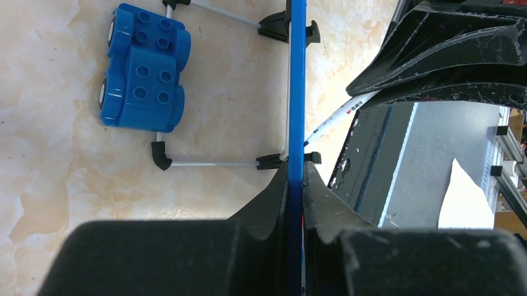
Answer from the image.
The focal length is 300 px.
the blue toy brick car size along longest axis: 9.1 cm
